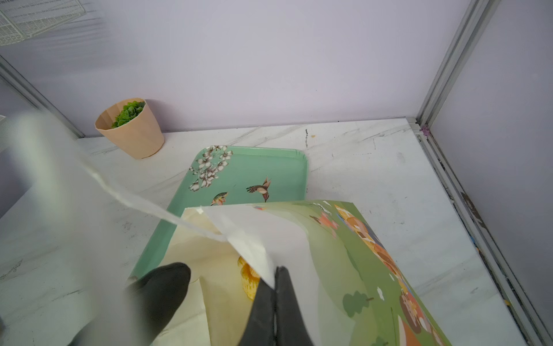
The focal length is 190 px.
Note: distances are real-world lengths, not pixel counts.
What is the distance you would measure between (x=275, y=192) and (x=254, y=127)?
24.4 centimetres

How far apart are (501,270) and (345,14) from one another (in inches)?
21.02

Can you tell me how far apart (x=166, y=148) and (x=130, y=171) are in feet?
0.372

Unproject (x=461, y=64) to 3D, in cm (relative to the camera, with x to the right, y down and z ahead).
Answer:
(41.8, -21.4, 42.9)

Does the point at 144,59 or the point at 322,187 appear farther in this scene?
the point at 144,59

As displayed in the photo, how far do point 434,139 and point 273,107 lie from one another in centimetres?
45.5

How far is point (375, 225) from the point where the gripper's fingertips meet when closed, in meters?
0.351

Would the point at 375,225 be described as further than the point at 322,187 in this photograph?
No

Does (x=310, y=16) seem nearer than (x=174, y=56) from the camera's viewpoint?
Yes

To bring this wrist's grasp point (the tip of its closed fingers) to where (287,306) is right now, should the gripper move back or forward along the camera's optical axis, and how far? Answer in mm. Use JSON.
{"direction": "back", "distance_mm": 25}

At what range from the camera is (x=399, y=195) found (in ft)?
1.332

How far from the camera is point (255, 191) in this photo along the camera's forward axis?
1.487 feet

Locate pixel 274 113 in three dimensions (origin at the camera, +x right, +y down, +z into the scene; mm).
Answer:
(5, -155, 594)

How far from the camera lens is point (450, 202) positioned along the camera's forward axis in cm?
38.4

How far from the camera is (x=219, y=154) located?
1.789 ft

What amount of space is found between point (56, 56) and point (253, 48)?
549 mm

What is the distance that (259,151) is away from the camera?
0.522 meters

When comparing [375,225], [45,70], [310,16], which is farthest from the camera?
[45,70]

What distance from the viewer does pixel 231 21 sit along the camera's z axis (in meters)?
0.436

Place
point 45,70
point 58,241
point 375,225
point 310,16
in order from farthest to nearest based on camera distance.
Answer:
point 45,70 → point 58,241 → point 310,16 → point 375,225

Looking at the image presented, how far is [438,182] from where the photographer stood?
1.351ft

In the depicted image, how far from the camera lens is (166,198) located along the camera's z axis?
1.580ft

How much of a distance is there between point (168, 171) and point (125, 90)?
28.1 centimetres

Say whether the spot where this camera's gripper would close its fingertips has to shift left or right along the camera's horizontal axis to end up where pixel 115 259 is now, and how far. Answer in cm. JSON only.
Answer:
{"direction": "left", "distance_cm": 32.9}

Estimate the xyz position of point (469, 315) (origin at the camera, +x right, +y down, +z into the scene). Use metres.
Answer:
(0.285, 0.202, 0.281)

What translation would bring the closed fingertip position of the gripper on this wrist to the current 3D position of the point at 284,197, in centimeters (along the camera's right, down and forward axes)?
(2.5, 1.3, 33.8)

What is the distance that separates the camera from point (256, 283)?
0.770 ft
